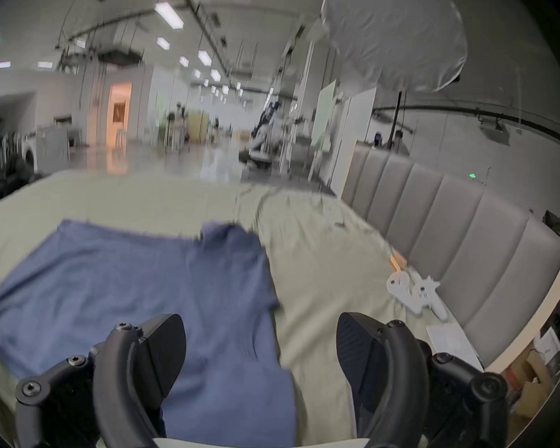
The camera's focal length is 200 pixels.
- pixel (223, 353) depth (from camera): 244 mm
- pixel (301, 124) distance from viewpoint: 5323 mm
- measured distance pixel (387, 209) to pixel (301, 124): 5387 mm
- pixel (135, 160) range from camera: 3463 mm
- distance from pixel (135, 160) to pixel (185, 247): 4509 mm
